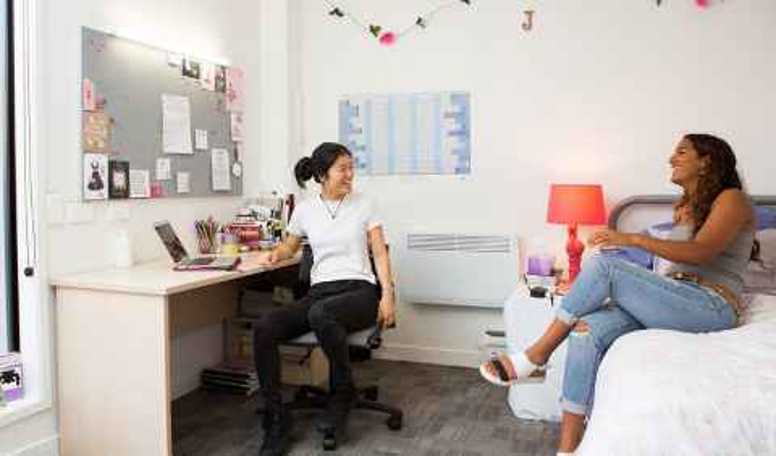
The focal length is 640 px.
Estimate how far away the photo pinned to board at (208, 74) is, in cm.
327.0
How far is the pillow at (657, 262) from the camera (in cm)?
286.4
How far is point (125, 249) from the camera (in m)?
2.682
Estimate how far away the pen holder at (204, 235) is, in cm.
324.2
